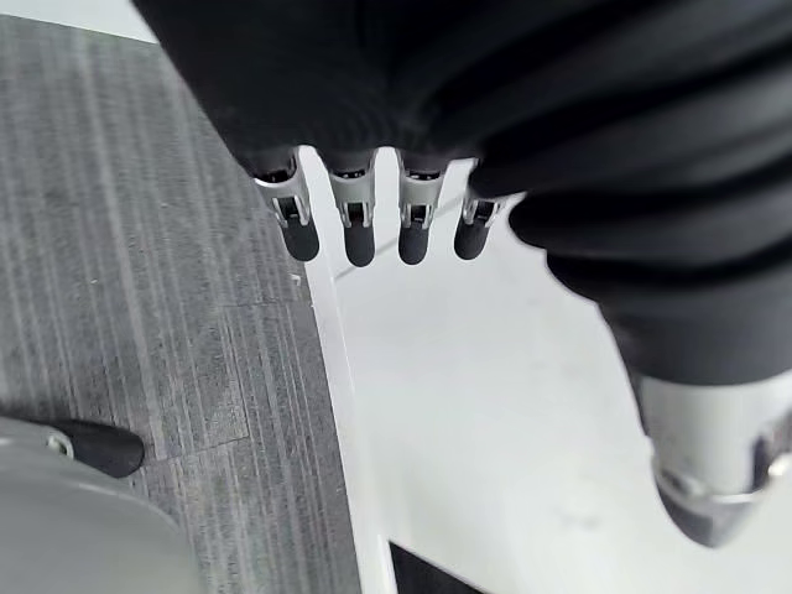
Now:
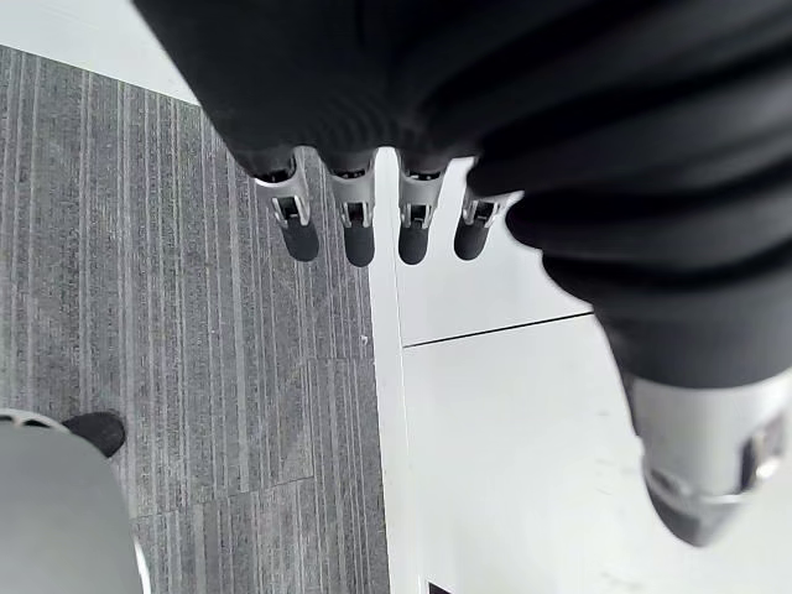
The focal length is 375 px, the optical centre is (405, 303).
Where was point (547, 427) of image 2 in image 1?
[476, 339]
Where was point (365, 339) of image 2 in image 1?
[298, 279]
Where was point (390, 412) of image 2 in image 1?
[335, 358]
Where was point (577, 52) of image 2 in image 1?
on the gripper
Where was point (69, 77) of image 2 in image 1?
out of view
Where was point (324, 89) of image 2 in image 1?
on the gripper
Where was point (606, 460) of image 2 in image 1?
[541, 367]
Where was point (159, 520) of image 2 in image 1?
hidden
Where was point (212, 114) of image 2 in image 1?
on the gripper
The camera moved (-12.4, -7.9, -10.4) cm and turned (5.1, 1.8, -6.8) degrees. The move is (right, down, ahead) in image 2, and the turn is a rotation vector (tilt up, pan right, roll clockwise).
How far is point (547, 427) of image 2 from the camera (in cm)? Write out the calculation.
In image 1: (476, 339)
Lens distortion: small
Without the rotation = (476, 339) rotated by (-5.1, -1.8, 6.8) degrees = (458, 380)
Parallax in x = 458 − 547 = -89 px
Pixels from centre = 458 − 405 = 53 px
Depth = (focal length × move right − pixels from centre × move ahead) ÷ parallax = (375 × (-12.4) − 53 × (-10.4)) ÷ (-89) = (-4650 − (-551.2)) ÷ (-89) = -4098.8 ÷ (-89) = 46.1 cm
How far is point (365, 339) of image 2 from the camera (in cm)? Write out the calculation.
In image 1: (298, 279)
Lens distortion: small
Without the rotation = (298, 279) rotated by (-5.1, -1.8, 6.8) degrees = (287, 299)
Parallax in x = 287 − 365 = -78 px
Pixels from centre = 287 − 405 = -118 px
Depth = (focal length × move right − pixels from centre × move ahead) ÷ parallax = (375 × (-12.4) − (-118) × (-10.4)) ÷ (-78) = (-4650 − 1227.2) ÷ (-78) = -5877.2 ÷ (-78) = 75.3 cm
